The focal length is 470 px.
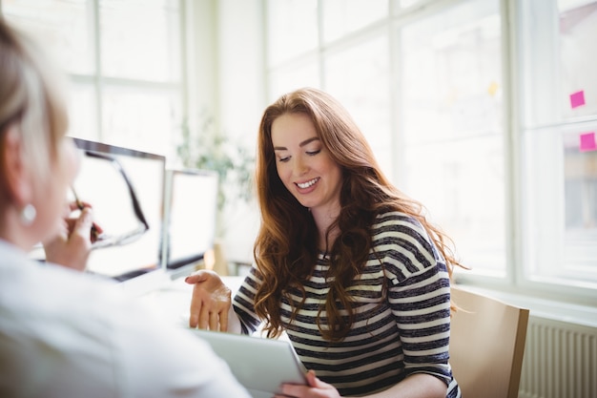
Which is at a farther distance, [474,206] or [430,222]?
[474,206]

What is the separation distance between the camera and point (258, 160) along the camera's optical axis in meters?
1.45

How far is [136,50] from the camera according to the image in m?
4.96

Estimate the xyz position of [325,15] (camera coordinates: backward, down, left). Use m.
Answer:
(-3.95, -1.52, -0.23)

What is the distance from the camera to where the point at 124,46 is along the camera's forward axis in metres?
4.88

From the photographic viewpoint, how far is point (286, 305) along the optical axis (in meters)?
1.27

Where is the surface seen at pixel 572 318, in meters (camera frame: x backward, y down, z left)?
(-2.02, 0.51, -1.17)

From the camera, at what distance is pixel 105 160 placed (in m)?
1.35

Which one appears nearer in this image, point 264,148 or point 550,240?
point 264,148

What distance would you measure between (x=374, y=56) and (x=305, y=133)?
2.45 metres

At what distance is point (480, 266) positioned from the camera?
2.78 m

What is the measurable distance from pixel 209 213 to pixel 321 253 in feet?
4.23

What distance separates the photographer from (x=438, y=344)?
1036 mm

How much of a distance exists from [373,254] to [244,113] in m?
3.86

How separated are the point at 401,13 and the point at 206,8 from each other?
271cm

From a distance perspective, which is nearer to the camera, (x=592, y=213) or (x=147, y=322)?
(x=147, y=322)

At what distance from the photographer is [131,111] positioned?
4941mm

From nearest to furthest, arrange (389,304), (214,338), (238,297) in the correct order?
(214,338) → (389,304) → (238,297)

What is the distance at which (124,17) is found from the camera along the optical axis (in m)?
4.84

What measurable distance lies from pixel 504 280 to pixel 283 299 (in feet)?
5.58

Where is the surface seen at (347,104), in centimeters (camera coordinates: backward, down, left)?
(-376, -75, -39)

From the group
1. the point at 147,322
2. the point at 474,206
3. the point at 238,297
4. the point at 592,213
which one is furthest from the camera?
the point at 474,206

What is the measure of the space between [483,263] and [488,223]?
0.24m
